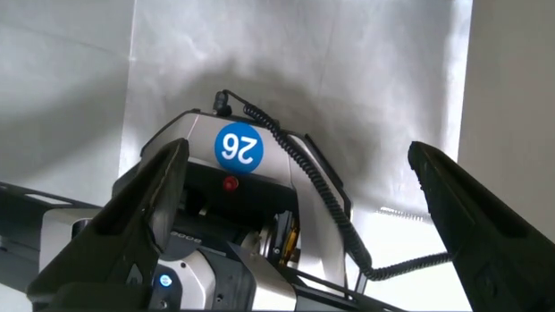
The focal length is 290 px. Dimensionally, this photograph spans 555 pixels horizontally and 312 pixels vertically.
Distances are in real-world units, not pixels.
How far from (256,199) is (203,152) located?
139 millimetres

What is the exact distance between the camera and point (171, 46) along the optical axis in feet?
2.691

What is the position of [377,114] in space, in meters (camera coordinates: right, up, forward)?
(0.247, 0.102, 0.717)

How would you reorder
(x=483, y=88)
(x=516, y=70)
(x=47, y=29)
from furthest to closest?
(x=47, y=29) → (x=483, y=88) → (x=516, y=70)

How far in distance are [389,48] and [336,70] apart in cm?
13.1

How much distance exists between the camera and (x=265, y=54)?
2.494 ft

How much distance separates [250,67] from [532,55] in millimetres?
587

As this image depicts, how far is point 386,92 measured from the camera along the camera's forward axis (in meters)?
0.705

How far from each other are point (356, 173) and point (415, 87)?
0.252m

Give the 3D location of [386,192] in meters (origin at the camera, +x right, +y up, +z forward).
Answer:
(0.279, -0.094, 0.742)

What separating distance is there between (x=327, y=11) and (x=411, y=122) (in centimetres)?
33.8

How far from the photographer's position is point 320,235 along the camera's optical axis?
49.4cm

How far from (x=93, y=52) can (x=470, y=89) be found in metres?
0.858

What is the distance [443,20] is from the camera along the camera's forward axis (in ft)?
2.128

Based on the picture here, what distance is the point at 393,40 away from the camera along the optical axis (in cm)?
68.2

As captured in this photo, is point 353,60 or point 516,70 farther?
point 353,60

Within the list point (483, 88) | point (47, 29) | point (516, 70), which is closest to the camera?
point (516, 70)

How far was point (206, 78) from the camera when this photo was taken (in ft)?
2.658

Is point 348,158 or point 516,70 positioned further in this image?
point 348,158

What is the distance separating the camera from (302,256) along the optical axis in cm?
49.9

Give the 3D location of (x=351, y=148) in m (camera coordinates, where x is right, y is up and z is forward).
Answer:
(0.190, 0.018, 0.745)

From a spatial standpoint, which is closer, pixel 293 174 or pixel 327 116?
pixel 293 174

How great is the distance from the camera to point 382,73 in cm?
70.1
